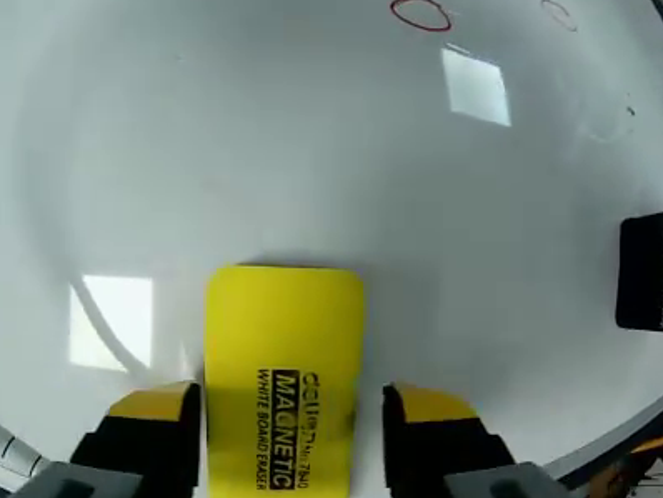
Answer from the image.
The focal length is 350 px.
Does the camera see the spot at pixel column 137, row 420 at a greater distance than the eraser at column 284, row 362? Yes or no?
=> No
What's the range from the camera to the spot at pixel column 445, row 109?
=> 0.152 m
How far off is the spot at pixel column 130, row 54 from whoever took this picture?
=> 0.124 m
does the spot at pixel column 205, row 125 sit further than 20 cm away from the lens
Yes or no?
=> No
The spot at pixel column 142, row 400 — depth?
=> 0.078 m
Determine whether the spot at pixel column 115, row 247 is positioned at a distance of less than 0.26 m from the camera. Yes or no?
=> Yes
